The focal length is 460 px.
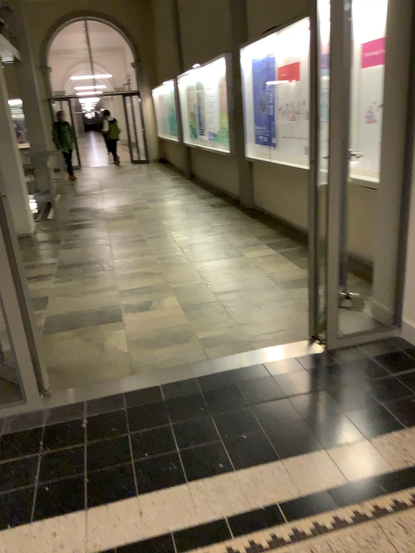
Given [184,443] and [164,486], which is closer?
[164,486]

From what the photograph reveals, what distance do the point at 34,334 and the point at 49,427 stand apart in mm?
912

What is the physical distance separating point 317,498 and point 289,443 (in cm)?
32

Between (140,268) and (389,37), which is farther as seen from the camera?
(140,268)

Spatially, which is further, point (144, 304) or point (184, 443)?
point (144, 304)

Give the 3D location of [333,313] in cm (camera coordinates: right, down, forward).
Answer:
(76, 26, 278)

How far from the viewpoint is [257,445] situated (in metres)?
2.02

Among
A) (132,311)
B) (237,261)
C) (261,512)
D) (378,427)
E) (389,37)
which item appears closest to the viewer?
(261,512)

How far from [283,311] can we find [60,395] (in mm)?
1627

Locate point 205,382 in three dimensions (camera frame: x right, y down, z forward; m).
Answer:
(-0.01, 0.62, 2.52)

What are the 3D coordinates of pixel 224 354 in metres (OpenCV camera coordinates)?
(0.11, 0.51, 2.79)

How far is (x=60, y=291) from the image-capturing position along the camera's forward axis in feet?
13.3

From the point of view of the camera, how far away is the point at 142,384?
2553mm

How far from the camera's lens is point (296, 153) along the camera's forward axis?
4.82 m

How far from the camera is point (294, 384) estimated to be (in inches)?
95.9

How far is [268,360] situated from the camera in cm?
268

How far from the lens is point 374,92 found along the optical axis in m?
3.71

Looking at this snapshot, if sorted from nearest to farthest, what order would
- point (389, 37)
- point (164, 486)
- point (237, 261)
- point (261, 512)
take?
point (261, 512)
point (164, 486)
point (389, 37)
point (237, 261)

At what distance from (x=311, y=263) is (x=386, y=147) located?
808 millimetres

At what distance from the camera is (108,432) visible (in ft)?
7.19

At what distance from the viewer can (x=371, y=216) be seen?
9.98ft

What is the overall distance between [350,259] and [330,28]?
1.76 m

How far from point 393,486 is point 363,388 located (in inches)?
25.3
